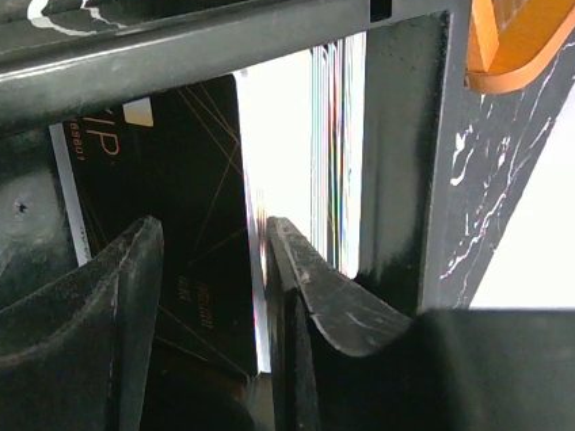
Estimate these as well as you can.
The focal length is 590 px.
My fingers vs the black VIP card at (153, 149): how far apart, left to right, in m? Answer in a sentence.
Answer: The left-right offset of the black VIP card at (153, 149) with respect to the end effector is 0.013 metres to the left.
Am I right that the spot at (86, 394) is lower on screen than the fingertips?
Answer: Yes.
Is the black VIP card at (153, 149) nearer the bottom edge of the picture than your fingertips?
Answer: No.
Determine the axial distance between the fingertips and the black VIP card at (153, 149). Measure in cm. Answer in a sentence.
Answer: The approach depth from the fingertips to the black VIP card at (153, 149) is about 1.3 centimetres.
